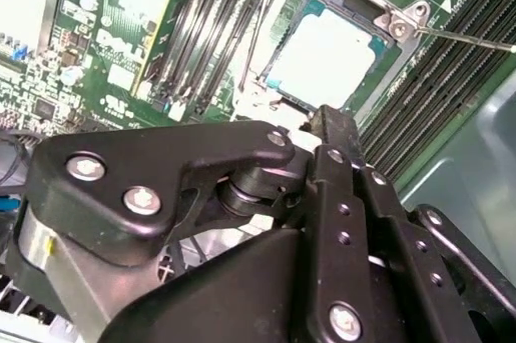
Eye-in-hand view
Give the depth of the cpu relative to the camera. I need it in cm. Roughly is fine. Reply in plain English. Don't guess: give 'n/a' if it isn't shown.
21 cm or so.
